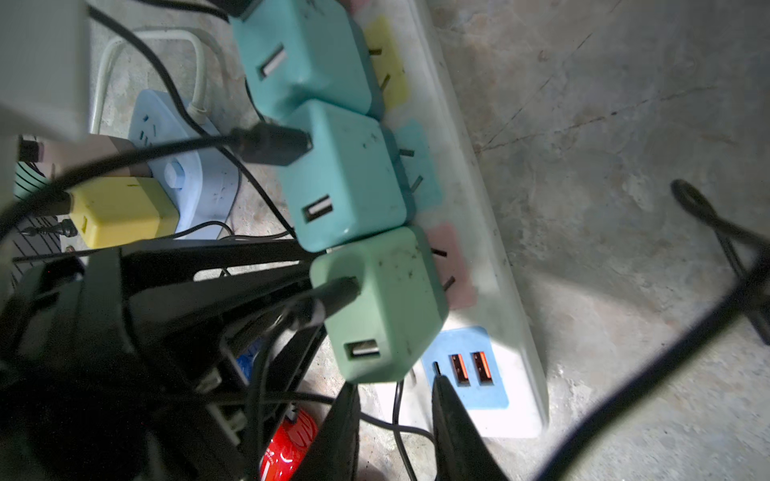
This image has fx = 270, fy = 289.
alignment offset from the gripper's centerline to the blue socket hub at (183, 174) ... Left: 0.148 m; up: 0.040 m.
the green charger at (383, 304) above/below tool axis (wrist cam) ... Up: 0.035 m.
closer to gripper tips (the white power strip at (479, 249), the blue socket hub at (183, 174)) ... The white power strip.
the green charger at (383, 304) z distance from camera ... 0.081 m.
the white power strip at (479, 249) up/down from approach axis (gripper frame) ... Up: 0.035 m.
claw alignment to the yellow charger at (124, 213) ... Left: 0.173 m; up: 0.024 m.
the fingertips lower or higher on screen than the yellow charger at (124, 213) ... Lower.
